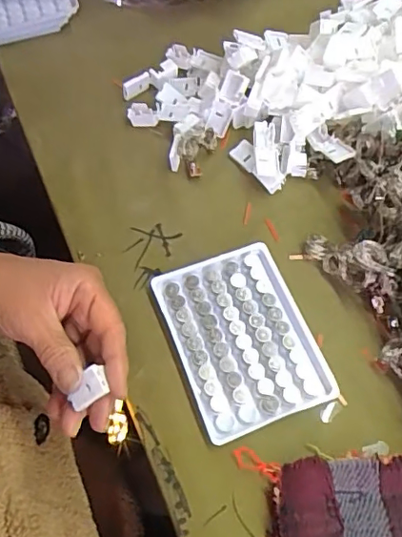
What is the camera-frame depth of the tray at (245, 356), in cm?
38.9
